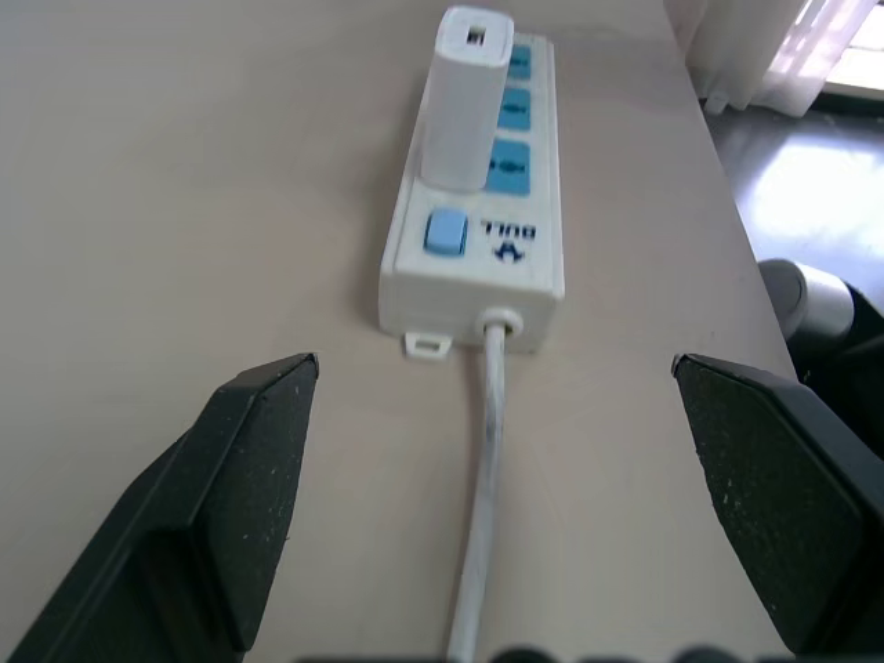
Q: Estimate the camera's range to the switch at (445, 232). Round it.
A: 17 centimeters
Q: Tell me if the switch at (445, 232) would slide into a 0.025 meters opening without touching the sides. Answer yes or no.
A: Yes
